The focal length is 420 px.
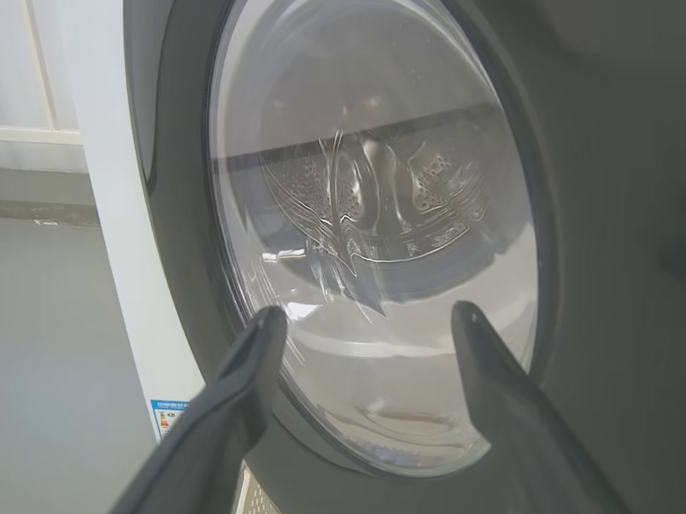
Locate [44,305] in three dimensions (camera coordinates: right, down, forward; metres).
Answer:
(-0.616, 0.100, 0.923)

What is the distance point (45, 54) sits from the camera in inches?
44.07

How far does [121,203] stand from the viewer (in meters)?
0.425

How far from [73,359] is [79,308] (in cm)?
16.1

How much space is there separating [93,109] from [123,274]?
172mm

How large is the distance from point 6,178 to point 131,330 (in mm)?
1189

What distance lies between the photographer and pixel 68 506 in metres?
0.566

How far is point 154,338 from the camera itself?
507mm

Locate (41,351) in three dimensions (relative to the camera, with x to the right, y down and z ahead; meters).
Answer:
(-0.544, 0.171, 0.807)

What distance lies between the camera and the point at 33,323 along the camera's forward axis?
0.874 meters

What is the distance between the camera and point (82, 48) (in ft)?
1.154

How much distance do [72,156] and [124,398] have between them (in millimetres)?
969

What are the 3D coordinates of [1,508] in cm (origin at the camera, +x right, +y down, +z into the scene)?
(-43.1, 31.8, 55.9)

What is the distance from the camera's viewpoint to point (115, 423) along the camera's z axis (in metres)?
0.677

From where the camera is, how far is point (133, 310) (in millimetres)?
490

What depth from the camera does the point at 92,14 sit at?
0.340 metres

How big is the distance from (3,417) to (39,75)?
91.7 centimetres
